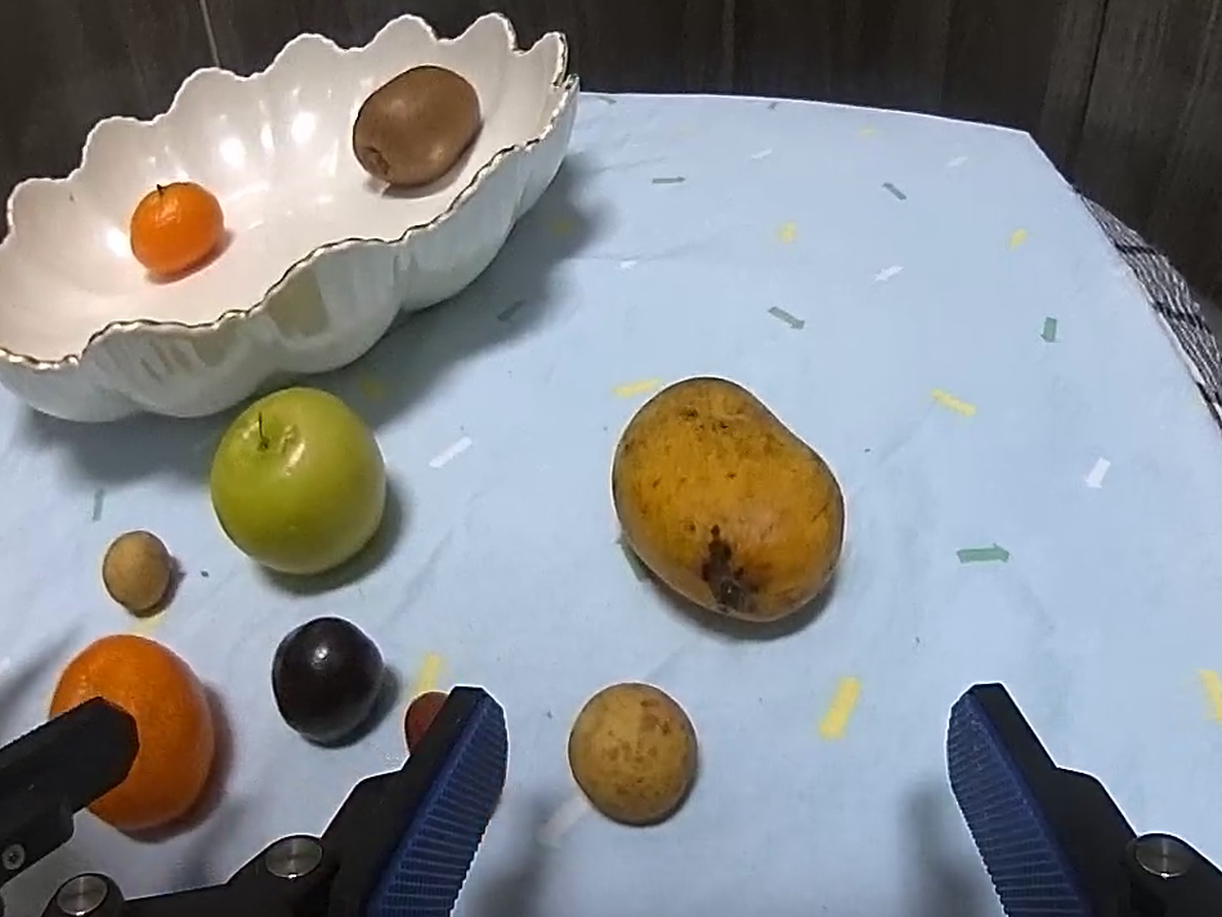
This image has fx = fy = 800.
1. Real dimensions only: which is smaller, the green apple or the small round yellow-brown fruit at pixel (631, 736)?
small round yellow-brown fruit
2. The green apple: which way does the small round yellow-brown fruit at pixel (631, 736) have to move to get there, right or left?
left
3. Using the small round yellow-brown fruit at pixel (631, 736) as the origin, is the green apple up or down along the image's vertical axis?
up
